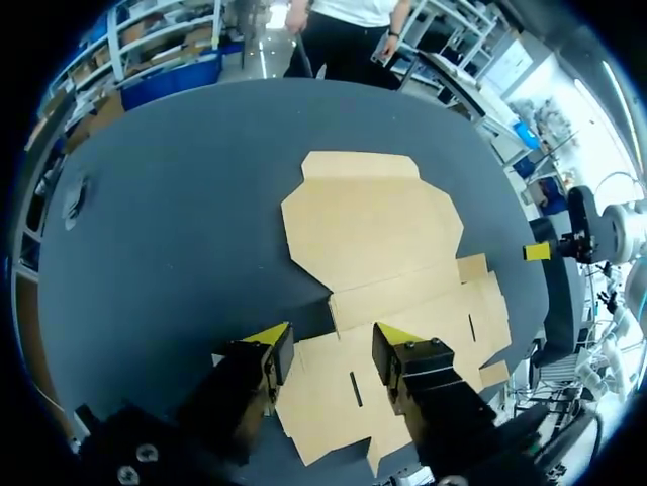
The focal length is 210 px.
(1) How far off is point <189, 284> from whoever took this picture, in centimeters?
Solution: 18
(2) Camera-to-point <475, 233> range, in centimeters?
Solution: 32
(3) Is it point <301, 134> or point <320, 344> that's closer to the camera?
Solution: point <320, 344>
(4) Tell me how much more distant point <503, 152> is than point <385, 429>. Use centimeters.
Solution: 198
(5) Would point <325, 86> be more than 10 centimetres from the camera in this shot?
Solution: Yes.
(6) What distance is there between point <301, 134> and point <189, 284>, in centimeters?
Solution: 25
(7) Kindly provide the distance between point <325, 86> and point <475, 233>. Use centimeters.
Solution: 41
